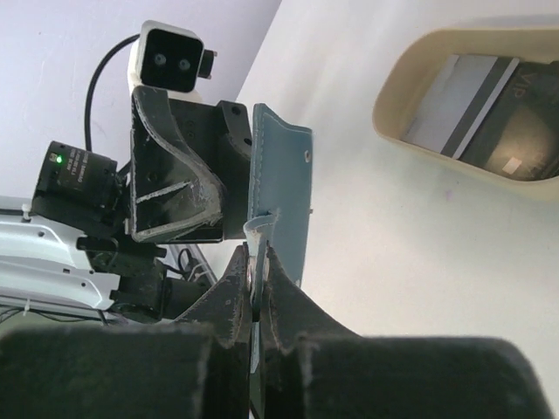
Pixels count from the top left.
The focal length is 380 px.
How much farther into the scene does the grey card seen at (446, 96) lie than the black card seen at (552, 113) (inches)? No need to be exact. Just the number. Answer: 3
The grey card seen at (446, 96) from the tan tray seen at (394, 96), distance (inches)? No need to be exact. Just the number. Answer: 2
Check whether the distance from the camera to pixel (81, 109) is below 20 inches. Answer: No.
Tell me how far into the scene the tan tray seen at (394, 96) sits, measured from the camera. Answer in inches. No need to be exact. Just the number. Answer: 14
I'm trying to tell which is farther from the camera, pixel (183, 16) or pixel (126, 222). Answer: pixel (183, 16)
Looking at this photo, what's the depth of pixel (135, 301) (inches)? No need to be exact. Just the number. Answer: 19
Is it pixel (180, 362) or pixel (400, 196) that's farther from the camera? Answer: pixel (400, 196)
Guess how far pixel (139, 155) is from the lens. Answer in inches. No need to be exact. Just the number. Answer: 9
